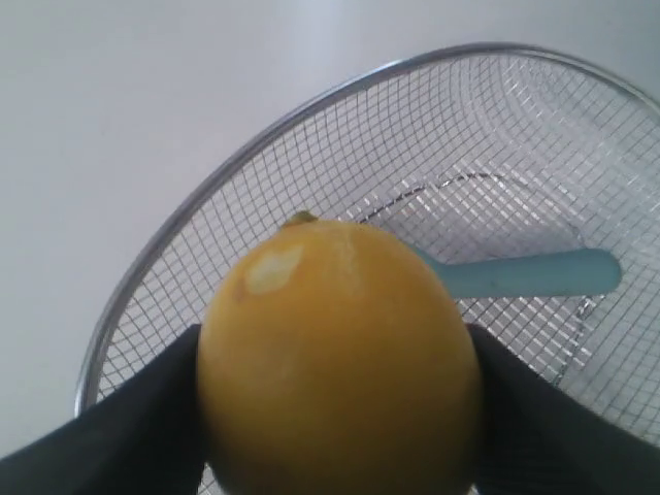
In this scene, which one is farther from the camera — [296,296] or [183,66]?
[183,66]

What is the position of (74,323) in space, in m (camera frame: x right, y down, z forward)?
(-0.116, 0.045, 0.234)

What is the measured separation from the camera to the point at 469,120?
0.905 feet

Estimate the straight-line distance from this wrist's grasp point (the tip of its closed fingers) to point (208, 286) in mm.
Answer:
126

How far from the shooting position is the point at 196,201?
0.659 ft

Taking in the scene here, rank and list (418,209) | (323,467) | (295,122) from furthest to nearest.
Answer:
1. (418,209)
2. (295,122)
3. (323,467)

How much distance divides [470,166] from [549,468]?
230 millimetres

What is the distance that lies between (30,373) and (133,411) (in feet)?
0.586

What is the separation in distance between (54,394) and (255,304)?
6.90 inches

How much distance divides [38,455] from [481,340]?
7.9cm

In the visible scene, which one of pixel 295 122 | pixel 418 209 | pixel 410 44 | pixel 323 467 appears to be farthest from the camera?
pixel 410 44

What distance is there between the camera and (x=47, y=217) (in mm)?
257

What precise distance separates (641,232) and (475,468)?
0.209 meters

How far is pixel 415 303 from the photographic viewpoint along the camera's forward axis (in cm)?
9.2

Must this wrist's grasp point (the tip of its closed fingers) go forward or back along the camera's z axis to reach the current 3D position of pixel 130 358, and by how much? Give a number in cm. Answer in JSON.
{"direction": "forward", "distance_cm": 8.9}

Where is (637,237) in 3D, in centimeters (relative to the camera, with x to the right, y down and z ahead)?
(15.6, 0.7, 25.9)

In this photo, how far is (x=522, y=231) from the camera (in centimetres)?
27.5

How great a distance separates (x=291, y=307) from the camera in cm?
8.9

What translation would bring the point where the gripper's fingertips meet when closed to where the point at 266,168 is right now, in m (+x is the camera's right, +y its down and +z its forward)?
(-0.030, -0.057, 0.110)

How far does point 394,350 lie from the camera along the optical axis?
3.42 inches

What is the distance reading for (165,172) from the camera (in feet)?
0.903

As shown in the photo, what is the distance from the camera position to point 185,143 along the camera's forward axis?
0.935ft

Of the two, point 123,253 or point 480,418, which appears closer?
point 480,418

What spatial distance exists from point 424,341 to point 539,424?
0.85 inches

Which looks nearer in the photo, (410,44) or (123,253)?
(123,253)

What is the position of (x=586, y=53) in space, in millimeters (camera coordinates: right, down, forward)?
(174, -116, 346)

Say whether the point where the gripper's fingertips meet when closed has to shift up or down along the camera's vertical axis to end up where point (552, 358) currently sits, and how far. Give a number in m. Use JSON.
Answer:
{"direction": "down", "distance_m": 0.034}
